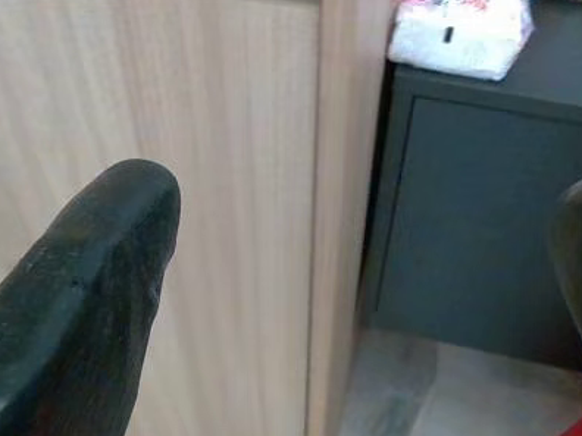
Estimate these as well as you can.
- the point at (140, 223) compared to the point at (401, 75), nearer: point at (140, 223)
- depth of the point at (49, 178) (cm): 40.1
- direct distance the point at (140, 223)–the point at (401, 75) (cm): 40.4
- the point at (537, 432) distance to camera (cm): 82.9
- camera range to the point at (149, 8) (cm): 28.4
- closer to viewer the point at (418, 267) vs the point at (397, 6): point at (397, 6)
